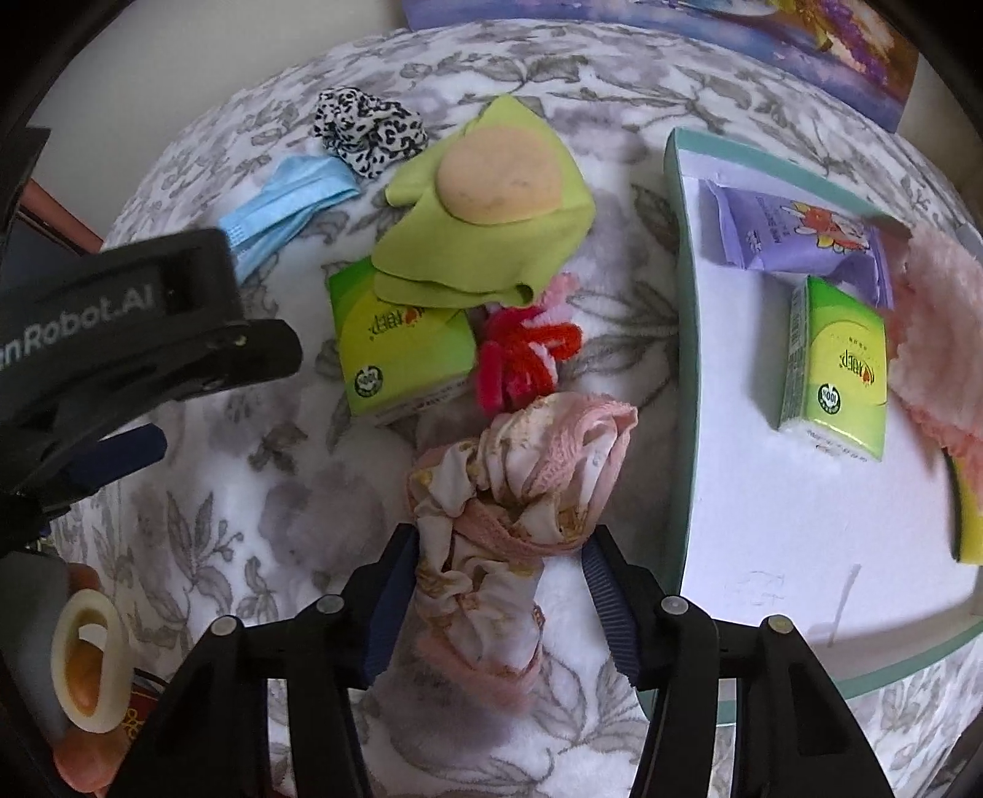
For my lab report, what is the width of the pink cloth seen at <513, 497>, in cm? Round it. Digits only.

5

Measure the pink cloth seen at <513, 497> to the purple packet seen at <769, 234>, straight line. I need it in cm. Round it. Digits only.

15

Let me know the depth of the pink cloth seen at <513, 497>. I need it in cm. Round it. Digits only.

10

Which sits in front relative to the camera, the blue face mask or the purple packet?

purple packet

